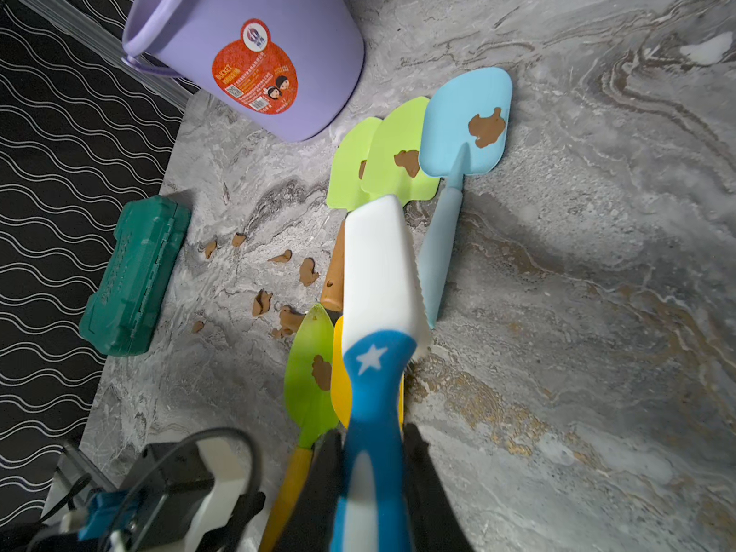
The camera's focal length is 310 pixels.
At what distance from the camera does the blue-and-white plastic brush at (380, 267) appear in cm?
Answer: 13.8
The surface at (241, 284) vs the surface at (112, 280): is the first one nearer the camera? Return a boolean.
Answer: true
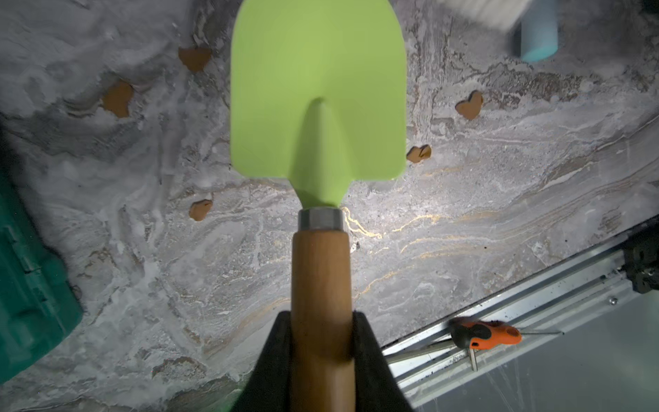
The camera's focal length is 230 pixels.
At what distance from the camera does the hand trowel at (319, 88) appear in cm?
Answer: 9.8
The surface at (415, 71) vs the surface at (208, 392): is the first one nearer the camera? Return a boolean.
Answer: true
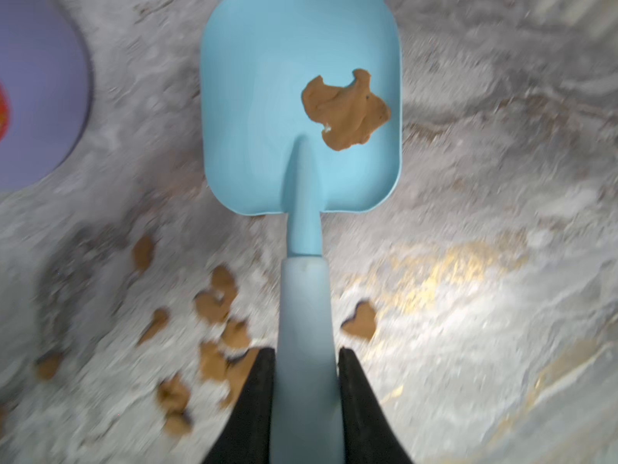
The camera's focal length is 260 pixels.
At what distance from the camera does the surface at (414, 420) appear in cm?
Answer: 19.6
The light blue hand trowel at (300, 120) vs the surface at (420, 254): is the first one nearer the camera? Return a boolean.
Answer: true
